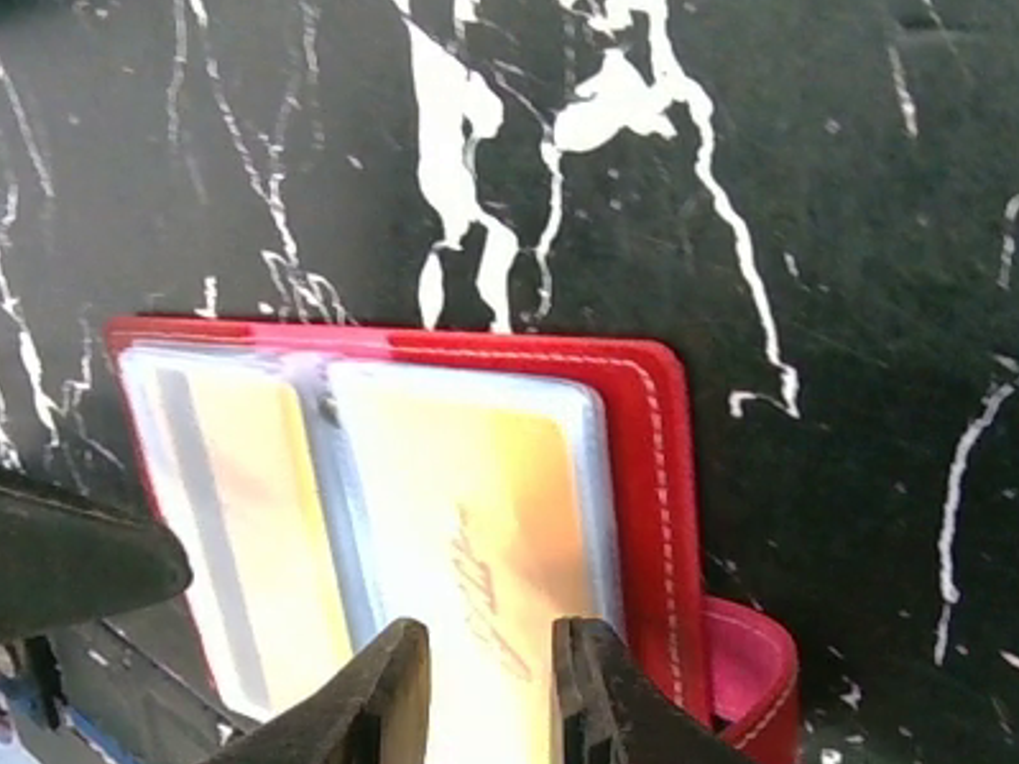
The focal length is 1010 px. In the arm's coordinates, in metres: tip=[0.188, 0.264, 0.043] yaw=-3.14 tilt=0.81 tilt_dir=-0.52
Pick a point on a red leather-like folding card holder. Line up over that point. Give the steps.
Red leather-like folding card holder: pixel (657, 499)
Spot straight below the gripper: (559, 589)
Error right in the image: about 0.014 m
Error up in the image: about 0.019 m
Image right, in the arm's axes = (cos(yaw), sin(yaw)) = (cos(-3.14), sin(-3.14)) = (-1.000, -0.002)
Image up, in the arm's axes = (-sin(yaw), cos(yaw)) = (0.002, -1.000)
Move = error right * image right + error up * image up = 0.014 * (-1.000, -0.002) + 0.019 * (0.002, -1.000) = (-0.014, -0.019) m
New position = tip + move = (0.188, 0.264) + (-0.014, -0.019) = (0.174, 0.245) m
Distance to move = sqrt((-0.014)^2 + (-0.019)^2) = 0.024 m
Already lined up (within 0.02 m)? 0.024 >= 0.02, so no
